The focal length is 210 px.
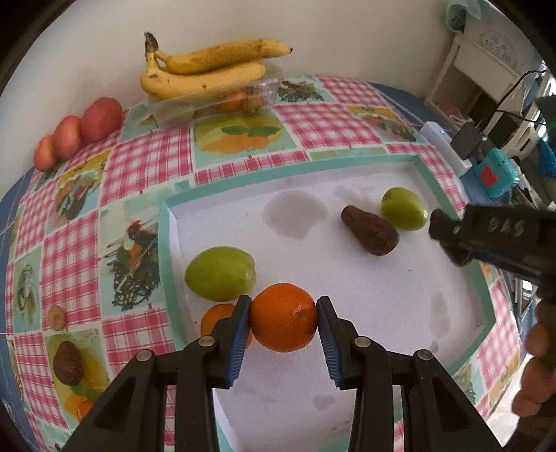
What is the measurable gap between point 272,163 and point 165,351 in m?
0.20

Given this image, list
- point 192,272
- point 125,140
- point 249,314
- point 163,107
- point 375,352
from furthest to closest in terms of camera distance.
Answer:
point 125,140 → point 163,107 → point 192,272 → point 249,314 → point 375,352

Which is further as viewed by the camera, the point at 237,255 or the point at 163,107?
the point at 163,107

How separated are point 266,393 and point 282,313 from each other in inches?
3.41

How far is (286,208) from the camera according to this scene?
0.20m

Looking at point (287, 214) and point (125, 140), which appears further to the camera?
point (125, 140)

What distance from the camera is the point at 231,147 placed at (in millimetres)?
219

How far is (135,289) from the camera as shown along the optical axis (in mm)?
154

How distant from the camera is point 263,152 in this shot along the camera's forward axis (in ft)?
0.71

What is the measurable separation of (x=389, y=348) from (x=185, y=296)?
17.7 centimetres

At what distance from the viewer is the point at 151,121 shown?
0.25 meters

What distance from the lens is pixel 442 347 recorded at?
0.15m

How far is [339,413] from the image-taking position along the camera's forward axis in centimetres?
12.8

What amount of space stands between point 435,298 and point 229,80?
1.118 feet

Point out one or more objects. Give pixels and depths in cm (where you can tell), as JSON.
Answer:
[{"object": "orange", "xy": [283, 318], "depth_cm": 9.8}, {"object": "brown wrinkled fruit", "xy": [370, 230], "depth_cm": 16.7}, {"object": "clear plastic box", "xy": [215, 104]}, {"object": "green fruit", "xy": [220, 273], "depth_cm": 13.3}]

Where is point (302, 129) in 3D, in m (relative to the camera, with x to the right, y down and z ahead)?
(0.026, -0.145, 0.242)

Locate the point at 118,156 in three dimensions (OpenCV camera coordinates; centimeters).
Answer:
(-22.1, -11.9, 20.9)

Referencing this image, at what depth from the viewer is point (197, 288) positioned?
0.449 ft
